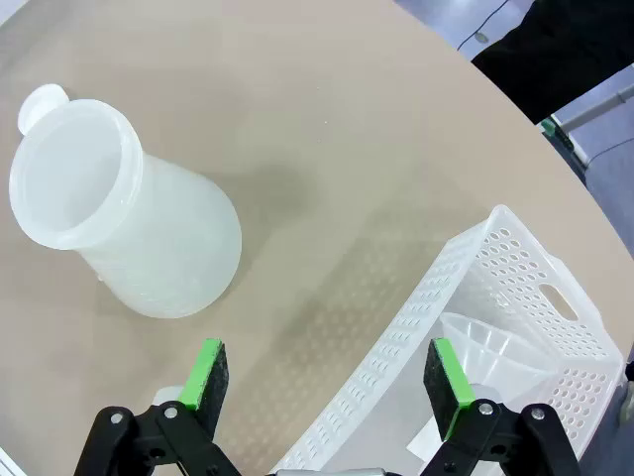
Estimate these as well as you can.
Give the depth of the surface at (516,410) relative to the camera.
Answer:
~28.2 cm
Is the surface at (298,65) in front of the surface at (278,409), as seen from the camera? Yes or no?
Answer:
no
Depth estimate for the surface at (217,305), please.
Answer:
~25.0 cm
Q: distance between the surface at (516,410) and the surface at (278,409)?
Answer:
~22.5 cm
